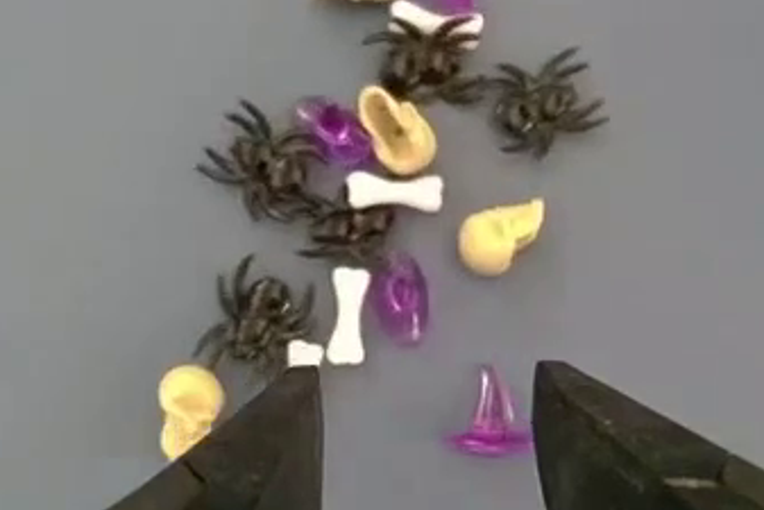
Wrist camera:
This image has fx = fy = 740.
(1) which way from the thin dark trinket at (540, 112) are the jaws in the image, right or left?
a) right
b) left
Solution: b) left
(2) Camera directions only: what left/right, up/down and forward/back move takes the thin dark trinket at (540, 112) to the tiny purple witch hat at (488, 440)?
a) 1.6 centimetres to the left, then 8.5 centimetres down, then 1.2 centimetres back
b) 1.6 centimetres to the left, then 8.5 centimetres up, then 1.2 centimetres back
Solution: a) 1.6 centimetres to the left, then 8.5 centimetres down, then 1.2 centimetres back
